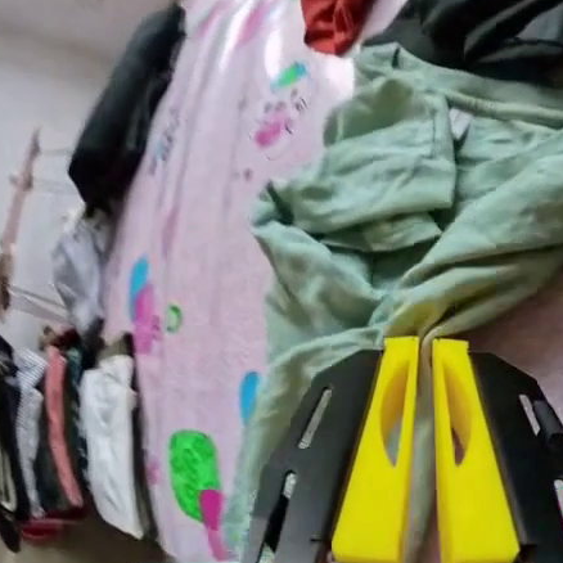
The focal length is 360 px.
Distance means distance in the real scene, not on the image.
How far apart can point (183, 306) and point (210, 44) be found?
2.599 feet

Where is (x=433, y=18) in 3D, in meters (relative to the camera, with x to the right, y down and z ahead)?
(0.121, -0.265, 0.285)

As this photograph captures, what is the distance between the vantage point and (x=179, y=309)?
0.685m

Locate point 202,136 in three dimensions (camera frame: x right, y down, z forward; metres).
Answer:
(-0.184, -0.308, 0.774)

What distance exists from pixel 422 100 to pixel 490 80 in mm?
66

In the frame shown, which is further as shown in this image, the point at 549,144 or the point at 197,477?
the point at 197,477

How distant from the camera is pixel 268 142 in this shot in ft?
1.796

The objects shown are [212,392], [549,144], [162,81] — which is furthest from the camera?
[162,81]

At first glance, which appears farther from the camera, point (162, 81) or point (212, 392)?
point (162, 81)

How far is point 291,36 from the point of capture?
589 mm

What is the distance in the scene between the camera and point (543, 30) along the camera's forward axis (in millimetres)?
202

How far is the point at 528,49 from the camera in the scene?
0.216m

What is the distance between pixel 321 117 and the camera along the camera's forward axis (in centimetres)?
45.7

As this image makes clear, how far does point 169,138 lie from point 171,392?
0.696m

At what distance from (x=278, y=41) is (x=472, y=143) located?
51.5 centimetres

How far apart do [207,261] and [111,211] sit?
3.360ft

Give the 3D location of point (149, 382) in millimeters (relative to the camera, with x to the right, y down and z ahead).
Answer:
(-306, 210, 791)

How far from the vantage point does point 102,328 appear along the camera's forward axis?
1317 millimetres

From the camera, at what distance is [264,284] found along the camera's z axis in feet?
1.563

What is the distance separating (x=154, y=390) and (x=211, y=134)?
0.531m

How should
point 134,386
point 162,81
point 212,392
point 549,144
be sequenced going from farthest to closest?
point 162,81, point 134,386, point 212,392, point 549,144

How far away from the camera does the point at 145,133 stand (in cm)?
122.6
